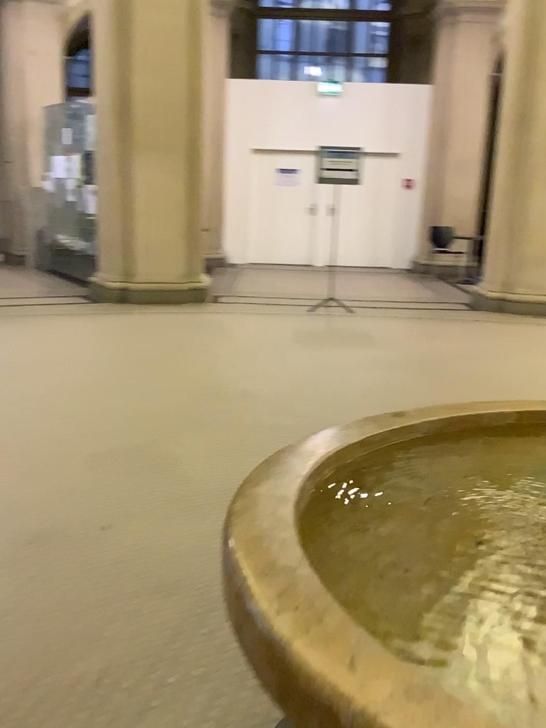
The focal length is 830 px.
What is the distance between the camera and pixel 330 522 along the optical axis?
69.3 inches

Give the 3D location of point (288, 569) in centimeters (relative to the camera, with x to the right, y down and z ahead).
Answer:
(2, 33, 130)

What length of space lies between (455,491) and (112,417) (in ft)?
10.2

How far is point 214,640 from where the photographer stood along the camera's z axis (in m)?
2.55

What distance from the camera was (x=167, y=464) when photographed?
13.4ft

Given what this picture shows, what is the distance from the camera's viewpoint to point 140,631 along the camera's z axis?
257cm

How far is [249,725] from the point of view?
2.16 metres

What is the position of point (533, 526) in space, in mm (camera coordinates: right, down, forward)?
(568, 356, 1807)

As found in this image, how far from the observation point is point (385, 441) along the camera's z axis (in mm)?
2087

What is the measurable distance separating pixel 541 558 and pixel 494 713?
1.83ft

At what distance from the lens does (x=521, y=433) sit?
2322mm

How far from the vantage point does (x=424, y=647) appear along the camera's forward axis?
4.46 feet

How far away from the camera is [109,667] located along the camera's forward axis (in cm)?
237

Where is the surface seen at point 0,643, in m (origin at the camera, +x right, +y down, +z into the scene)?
(-0.83, 0.85, 2.47)
